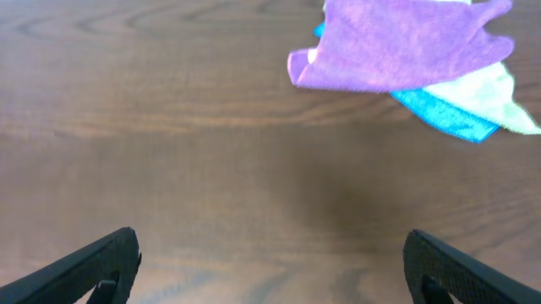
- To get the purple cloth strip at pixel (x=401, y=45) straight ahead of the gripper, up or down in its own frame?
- up
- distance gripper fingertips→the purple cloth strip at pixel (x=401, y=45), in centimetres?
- 40.6 centimetres
